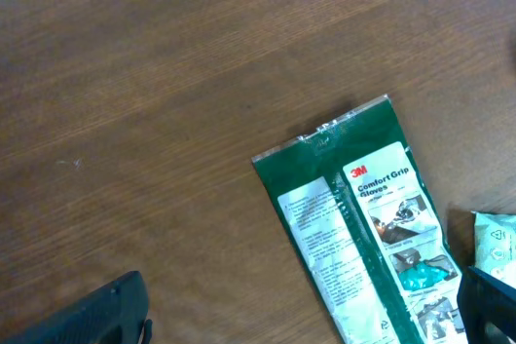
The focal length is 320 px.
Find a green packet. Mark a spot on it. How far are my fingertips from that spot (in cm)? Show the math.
Where the fingertips would meet: pixel (301, 287), depth: about 9.5 cm
Green packet: pixel (339, 175), depth: about 30.3 cm
Forward = object depth - fingertip depth = 30.3 - 9.5 = 20.8 cm
Right of the fingertips: about 3.4 cm
Down from the fingertips: about -3.3 cm
Total distance = sqrt(forward^2 + right^2 + down^2) = sqrt(20.8^2 + 3.4^2 + (-3.3)^2) = 21.3 cm
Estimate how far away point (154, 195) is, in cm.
30.5
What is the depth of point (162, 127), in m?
0.31
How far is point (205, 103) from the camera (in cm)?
31.2
